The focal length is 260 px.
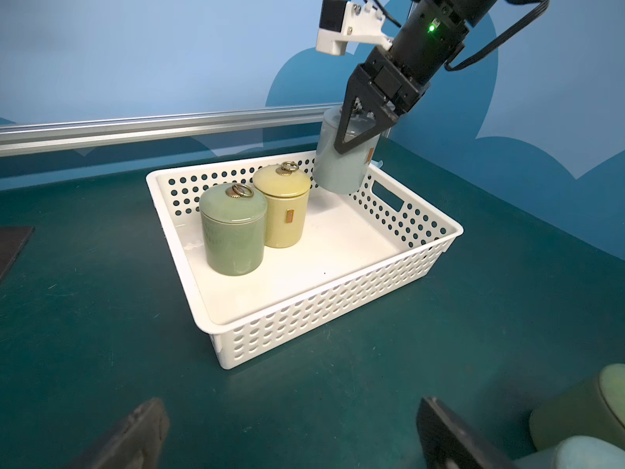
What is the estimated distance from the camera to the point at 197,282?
0.305 meters

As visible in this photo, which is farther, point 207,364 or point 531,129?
point 531,129

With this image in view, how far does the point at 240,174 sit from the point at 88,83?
0.275 m

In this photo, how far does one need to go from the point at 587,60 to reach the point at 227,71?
0.638 metres

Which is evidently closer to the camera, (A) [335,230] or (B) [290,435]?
(B) [290,435]

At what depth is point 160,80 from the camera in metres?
0.457

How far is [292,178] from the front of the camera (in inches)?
13.44

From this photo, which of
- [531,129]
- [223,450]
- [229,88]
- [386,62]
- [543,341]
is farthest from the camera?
[531,129]

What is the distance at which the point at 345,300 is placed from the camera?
0.289 m

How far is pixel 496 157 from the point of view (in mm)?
652

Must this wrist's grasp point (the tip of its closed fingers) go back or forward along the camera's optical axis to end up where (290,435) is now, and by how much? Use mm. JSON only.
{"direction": "forward", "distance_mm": 120}

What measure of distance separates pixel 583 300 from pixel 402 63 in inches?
16.31

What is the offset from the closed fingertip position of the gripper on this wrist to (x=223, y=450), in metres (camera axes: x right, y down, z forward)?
(-0.064, 0.104, 0.103)

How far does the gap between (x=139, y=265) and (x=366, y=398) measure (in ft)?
0.974

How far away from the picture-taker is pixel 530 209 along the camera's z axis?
617 millimetres

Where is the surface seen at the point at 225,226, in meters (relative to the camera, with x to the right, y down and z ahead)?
(-0.095, -0.007, 0.281)

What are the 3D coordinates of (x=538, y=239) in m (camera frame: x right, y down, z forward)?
(0.411, 0.011, 0.516)

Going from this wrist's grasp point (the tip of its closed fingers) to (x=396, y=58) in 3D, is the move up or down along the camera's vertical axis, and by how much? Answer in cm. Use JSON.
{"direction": "up", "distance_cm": 22.1}

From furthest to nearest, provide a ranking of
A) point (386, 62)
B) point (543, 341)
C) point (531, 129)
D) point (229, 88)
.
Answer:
point (531, 129), point (229, 88), point (543, 341), point (386, 62)

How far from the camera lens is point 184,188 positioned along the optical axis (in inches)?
14.79

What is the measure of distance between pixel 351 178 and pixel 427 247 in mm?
129

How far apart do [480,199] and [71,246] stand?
28.76 inches

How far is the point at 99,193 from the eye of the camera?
40.4cm

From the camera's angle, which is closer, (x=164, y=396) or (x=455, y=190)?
(x=164, y=396)

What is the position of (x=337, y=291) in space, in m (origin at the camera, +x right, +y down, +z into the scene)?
(0.024, 0.055, 0.263)

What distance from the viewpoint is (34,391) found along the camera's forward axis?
7.70 inches

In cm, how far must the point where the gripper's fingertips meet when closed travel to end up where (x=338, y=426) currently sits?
17.0
